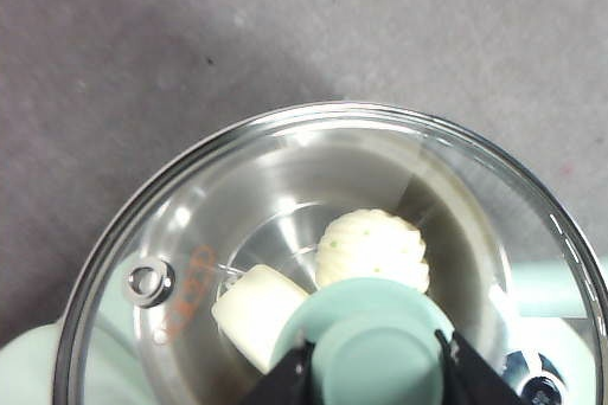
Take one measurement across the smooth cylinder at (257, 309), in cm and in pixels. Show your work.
Physical size ≈ 3.7 cm
Edge pixels: (235, 346), (280, 274)
Size in the image = sqrt((280 - 235)^2 + (346 - 274)^2) = 85 px
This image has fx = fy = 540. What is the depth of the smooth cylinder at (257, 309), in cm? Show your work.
Depth = focal length * physical size / size in the image = 540 * 3.7 / 85 = 23.5 cm
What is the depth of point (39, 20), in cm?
37.2
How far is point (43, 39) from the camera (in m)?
0.37
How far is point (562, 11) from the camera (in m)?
0.43
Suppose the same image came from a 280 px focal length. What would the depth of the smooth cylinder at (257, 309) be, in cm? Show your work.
Depth = focal length * physical size / size in the image = 280 * 3.7 / 85 = 12.2 cm
